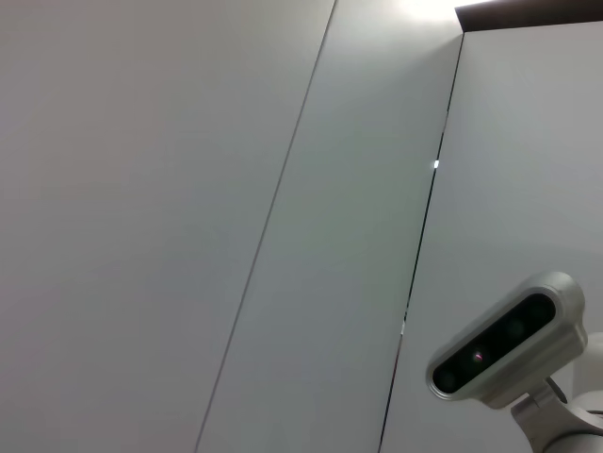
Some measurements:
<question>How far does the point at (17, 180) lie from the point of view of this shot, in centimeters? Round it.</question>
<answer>About 35 cm.</answer>
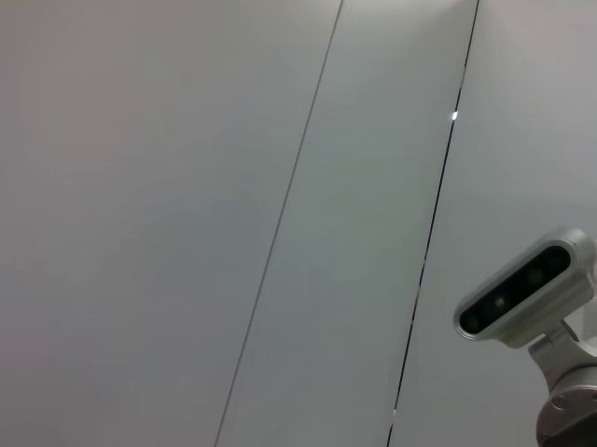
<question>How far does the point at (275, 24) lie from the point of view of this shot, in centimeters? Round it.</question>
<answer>About 55 cm.</answer>
